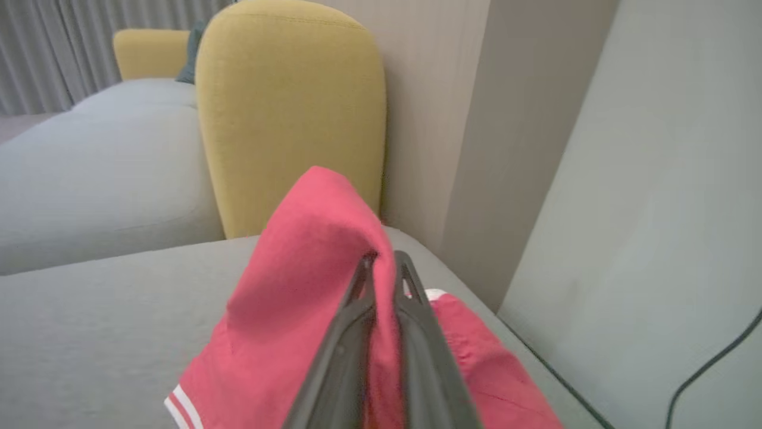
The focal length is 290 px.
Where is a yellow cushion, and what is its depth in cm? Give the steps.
Location: (289, 69)
Edge pixels: (201, 124), (385, 98)
Size in the image = √((385 - 201)² + (124 - 98)²) = 186 px
Real size ≈ 29.5 cm
Depth = focal length · real size / size in the image = 290 · 29.5 / 186 = 46.0 cm
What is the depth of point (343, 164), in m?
0.519
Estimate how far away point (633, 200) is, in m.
0.390
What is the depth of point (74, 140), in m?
0.724
